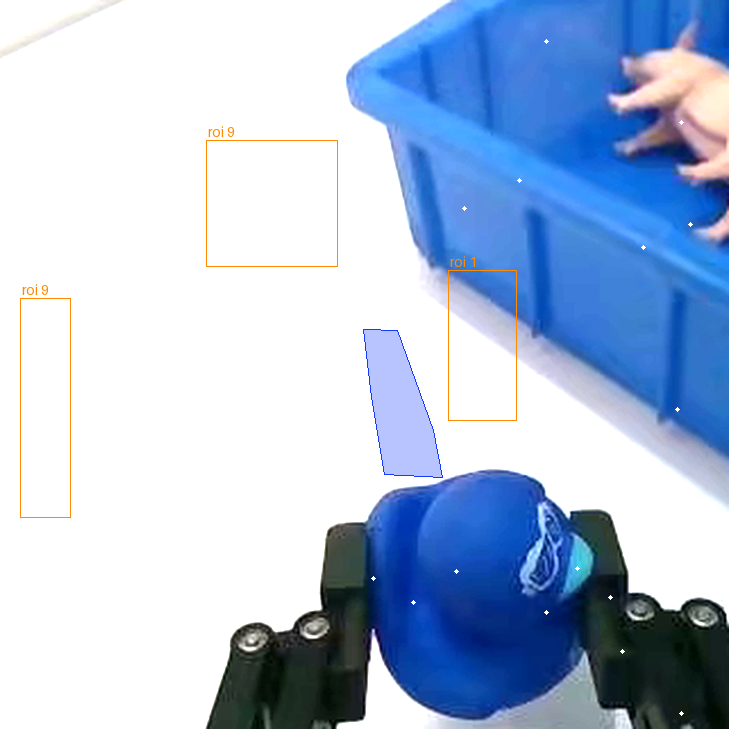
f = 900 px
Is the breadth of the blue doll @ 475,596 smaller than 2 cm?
no
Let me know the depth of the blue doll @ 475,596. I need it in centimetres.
15.1 cm
